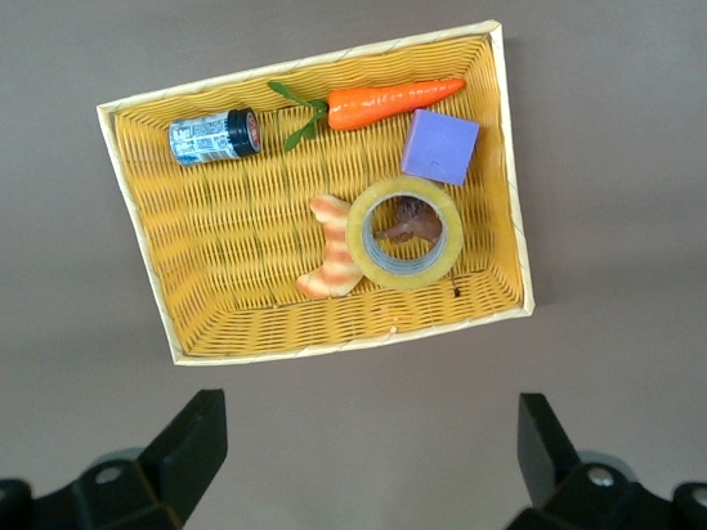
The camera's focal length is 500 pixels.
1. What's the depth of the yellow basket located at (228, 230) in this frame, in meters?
0.558 meters
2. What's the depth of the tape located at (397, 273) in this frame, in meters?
0.490 meters
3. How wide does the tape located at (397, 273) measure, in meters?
0.110 meters
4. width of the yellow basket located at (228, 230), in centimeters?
37.7 centimeters
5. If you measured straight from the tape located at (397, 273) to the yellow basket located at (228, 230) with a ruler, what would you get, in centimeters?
20.7 centimeters
